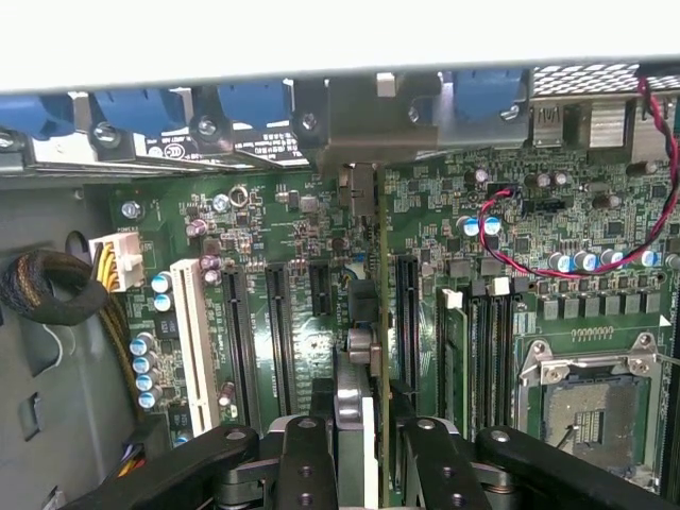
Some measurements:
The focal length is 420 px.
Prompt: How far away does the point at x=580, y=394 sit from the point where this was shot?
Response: Around 21.5cm.

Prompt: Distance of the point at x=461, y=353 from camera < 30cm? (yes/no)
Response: yes

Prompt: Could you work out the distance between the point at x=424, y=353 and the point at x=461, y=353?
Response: Somewhere around 2.3cm.

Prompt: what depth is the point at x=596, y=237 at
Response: Close to 20.2cm.

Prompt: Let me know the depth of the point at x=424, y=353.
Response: Looks like 20.9cm.

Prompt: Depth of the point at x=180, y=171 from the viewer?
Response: It's about 17.5cm away.

